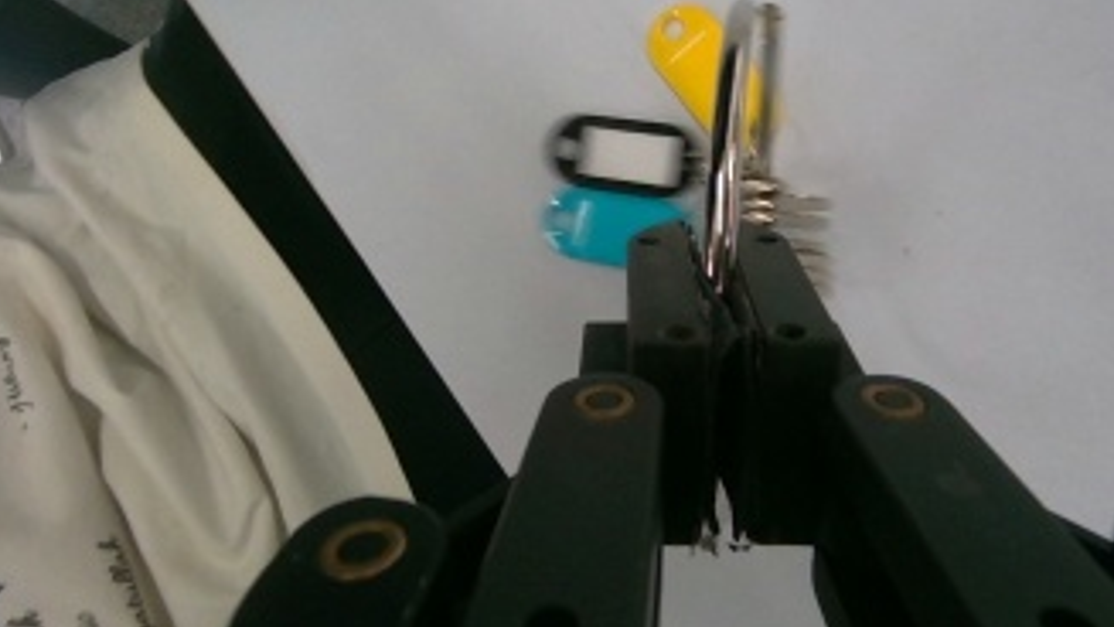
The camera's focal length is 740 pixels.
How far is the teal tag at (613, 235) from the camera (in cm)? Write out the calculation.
True size: about 2.2 cm
Endpoints: (610, 263), (619, 192)
Size in the image = sqrt((619 - 610)^2 + (263 - 192)^2) = 72 px
Depth = focal length * true size / size in the image = 740 * 2.2 / 72 = 22.6 cm
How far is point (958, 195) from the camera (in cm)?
20.1
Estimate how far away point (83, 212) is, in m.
0.340
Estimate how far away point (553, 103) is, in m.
0.231
